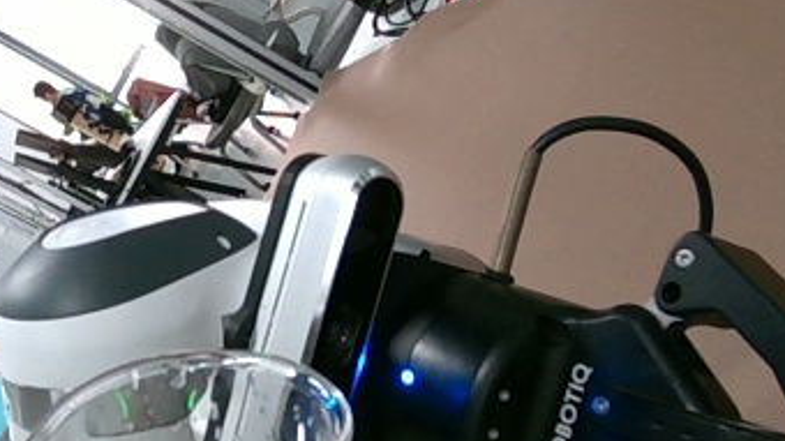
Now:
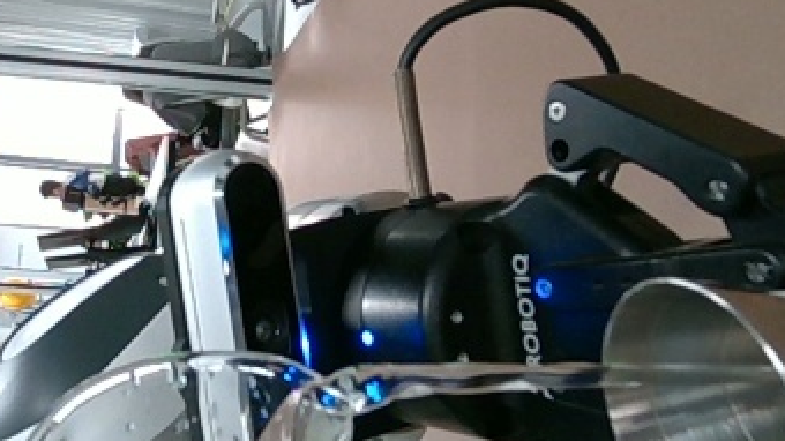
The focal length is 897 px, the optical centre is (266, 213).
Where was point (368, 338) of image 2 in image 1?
[408, 378]
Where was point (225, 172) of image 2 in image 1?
[365, 179]
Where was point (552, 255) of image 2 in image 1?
[619, 379]
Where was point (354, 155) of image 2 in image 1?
hidden
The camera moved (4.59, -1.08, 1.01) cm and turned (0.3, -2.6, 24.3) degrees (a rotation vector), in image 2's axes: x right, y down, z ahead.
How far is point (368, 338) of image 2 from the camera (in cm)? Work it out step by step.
Match in image 1: (408, 378)
Lens distortion: small
Without the rotation = (408, 378) rotated by (-0.3, 2.6, -24.3) degrees = (506, 302)
Shift in x = 506 - 368 = 138 px
Pixels from centre = 506 - 266 = 240 px
Depth = (focal length × move right - pixels from centre × move ahead) / shift = (897 × 4.59 - 240 × 1.01) / 138 = (4117.23 - 242.4) / 138 = 3874.83 / 138 = 28.1 cm
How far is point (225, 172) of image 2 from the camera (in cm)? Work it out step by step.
Match in image 1: (365, 179)
Lens distortion: small
Without the rotation = (365, 179) rotated by (-0.3, 2.6, -24.3) degrees = (383, 137)
Shift in x = 383 - 225 = 158 px
Pixels from centre = 383 - 266 = 117 px
Depth = (focal length × move right - pixels from centre × move ahead) / shift = (897 × 4.59 - 117 × 1.01) / 158 = (4117.23 - 118.17) / 158 = 3999.06 / 158 = 25.3 cm
